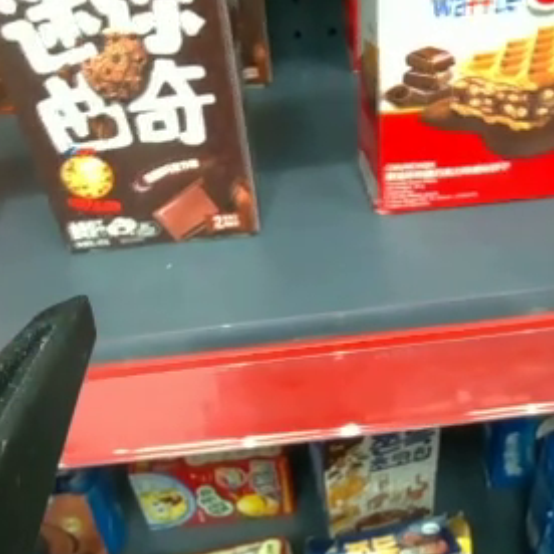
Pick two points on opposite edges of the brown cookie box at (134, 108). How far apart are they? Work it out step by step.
Physical size: about 8.9 cm
Edge pixels: (23, 122), (240, 96)
Size in pixels = sqrt((240 - 23)^2 + (122 - 96)^2) = 219 px
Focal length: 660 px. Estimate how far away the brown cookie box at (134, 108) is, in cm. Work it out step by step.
Distance from the camera = focal length * physical size / size in pixels = 660 * 8.9 / 219 = 26.8 cm
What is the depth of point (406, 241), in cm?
29.5
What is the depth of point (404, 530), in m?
0.481
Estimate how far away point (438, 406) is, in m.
0.264
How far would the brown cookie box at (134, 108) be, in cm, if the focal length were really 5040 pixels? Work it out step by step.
Distance from the camera = focal length * physical size / size in pixels = 5040 * 8.9 / 219 = 204.8 cm
